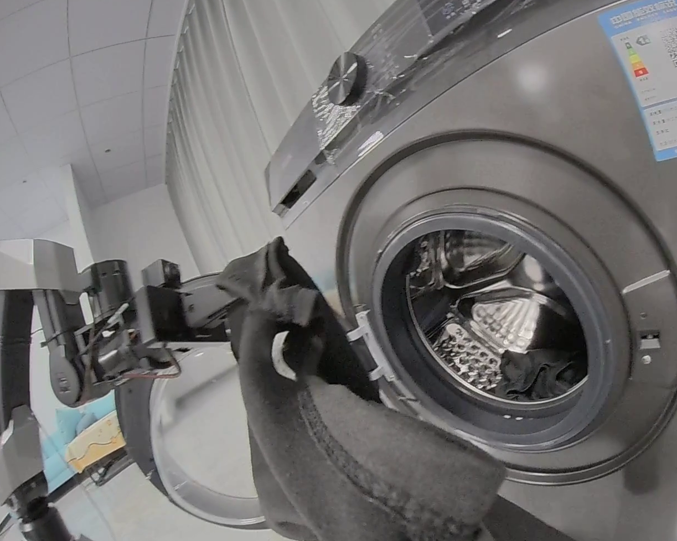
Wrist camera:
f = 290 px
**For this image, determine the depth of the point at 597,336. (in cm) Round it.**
Close to 17 centimetres.

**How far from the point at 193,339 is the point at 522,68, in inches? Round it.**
That's roughly 14 inches.

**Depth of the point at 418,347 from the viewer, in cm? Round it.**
About 46 centimetres.

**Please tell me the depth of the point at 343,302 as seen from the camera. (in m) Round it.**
The point at 343,302 sits about 0.47 metres away.

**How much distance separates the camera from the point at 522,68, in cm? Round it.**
Roughly 16 centimetres from the viewpoint.

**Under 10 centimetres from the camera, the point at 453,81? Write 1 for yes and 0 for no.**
0

